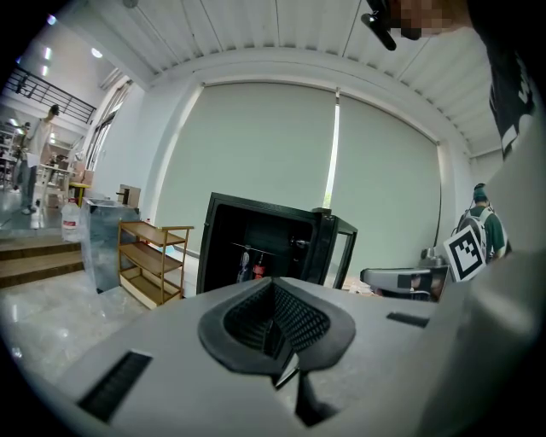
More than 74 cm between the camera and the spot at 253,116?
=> yes
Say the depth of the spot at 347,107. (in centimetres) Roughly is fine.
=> 110
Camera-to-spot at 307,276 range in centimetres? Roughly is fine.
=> 34
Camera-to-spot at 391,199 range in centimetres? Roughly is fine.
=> 105
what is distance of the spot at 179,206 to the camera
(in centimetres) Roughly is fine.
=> 122
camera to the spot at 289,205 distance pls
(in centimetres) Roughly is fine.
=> 114
